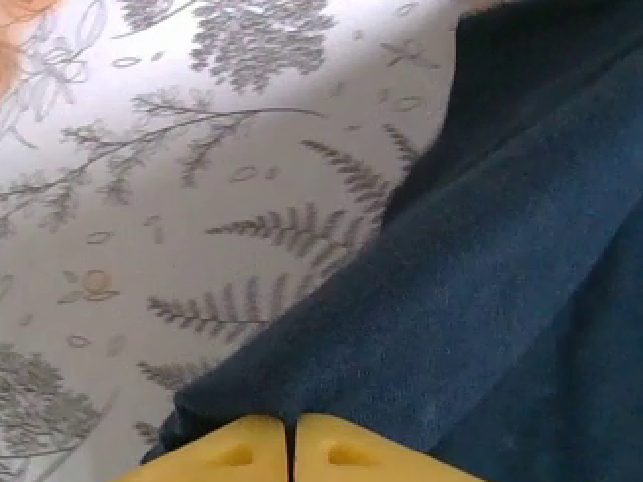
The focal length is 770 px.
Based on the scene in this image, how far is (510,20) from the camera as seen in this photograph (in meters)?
0.262

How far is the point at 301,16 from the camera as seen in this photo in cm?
26.5

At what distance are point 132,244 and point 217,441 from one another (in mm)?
170

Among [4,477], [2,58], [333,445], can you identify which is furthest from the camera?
[2,58]

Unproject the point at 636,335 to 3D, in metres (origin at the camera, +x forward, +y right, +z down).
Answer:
(0.231, 0.091, 0.027)

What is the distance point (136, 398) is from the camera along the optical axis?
0.774 feet

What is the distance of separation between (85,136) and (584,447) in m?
0.182

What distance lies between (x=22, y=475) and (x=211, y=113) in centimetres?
12.8

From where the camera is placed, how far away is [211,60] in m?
0.261

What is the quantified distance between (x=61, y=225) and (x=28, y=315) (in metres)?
0.031

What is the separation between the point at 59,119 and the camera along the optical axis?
256 mm

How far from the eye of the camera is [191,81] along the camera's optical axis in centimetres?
25.9

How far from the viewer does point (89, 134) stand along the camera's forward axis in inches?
10.04

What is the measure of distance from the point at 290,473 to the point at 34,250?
0.626 feet

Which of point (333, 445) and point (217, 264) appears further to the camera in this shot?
point (217, 264)

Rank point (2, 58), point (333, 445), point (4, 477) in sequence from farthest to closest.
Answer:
point (2, 58) → point (4, 477) → point (333, 445)

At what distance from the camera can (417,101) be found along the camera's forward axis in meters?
0.257

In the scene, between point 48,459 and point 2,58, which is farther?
point 2,58

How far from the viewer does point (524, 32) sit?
0.260 metres

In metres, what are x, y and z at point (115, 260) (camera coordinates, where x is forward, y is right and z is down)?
(0.245, -0.067, 0.006)

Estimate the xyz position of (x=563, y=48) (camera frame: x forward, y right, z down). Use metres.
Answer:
(0.247, 0.078, -0.062)

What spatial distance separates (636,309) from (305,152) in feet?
0.365

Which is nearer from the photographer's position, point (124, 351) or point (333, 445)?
point (333, 445)
